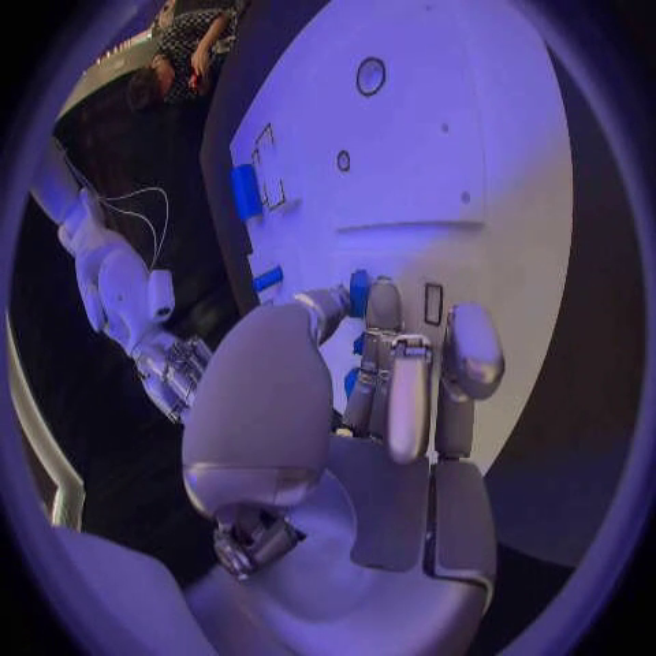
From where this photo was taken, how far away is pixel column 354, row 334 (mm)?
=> Approx. 191 mm
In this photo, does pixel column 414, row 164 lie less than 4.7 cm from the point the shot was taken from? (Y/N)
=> N
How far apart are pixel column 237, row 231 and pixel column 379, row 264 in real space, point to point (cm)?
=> Approx. 34.6 cm
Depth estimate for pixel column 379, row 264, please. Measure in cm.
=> Approx. 13.2 cm
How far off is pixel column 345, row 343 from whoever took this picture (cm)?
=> Approx. 21.0 cm
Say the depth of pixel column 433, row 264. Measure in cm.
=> Approx. 10.2 cm
